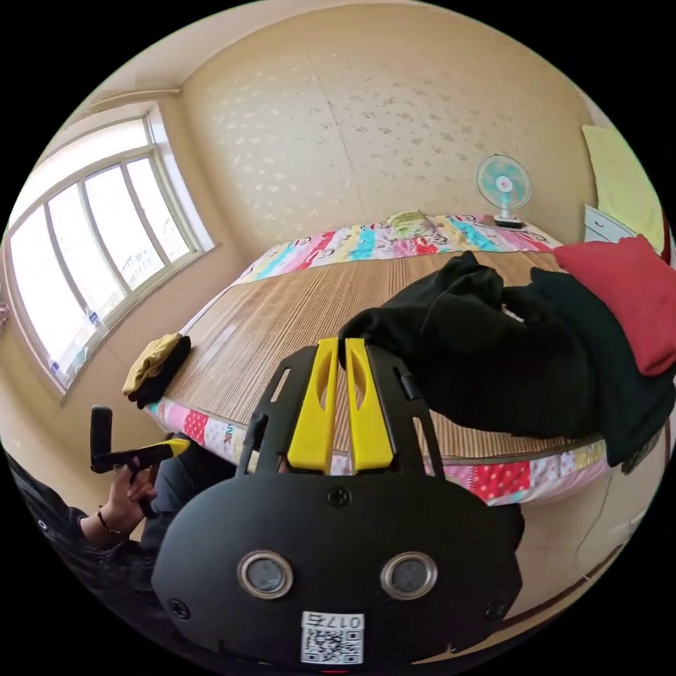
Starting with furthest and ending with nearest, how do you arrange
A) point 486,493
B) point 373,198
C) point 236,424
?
point 373,198
point 236,424
point 486,493

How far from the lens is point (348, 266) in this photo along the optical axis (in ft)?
3.23

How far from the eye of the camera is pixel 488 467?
0.24m

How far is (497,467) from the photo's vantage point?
238 millimetres

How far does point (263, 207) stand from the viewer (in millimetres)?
1625

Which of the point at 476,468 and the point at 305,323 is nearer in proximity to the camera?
the point at 476,468

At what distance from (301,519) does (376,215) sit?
1.92m

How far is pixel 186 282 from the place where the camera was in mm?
1443

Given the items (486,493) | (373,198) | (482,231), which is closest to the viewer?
(486,493)

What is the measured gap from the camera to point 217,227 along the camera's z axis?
1682mm

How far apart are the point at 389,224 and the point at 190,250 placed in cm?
204.0

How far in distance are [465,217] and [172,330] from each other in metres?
2.65

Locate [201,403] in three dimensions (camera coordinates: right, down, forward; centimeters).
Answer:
(-45.6, 19.6, 55.1)

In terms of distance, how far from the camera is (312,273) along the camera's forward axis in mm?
1040

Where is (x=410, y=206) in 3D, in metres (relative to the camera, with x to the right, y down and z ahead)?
(0.621, -1.185, 1.387)

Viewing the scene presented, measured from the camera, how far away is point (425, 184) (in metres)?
1.22

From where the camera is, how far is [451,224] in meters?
1.19

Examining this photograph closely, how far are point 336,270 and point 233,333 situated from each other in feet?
1.97

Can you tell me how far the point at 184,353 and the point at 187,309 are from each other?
961 mm

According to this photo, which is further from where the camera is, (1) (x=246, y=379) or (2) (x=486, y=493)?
(1) (x=246, y=379)

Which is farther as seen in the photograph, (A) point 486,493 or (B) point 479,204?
(B) point 479,204

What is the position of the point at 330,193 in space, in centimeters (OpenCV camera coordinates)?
(-7.0, -133.7, 144.6)

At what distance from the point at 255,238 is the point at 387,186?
1.45 metres
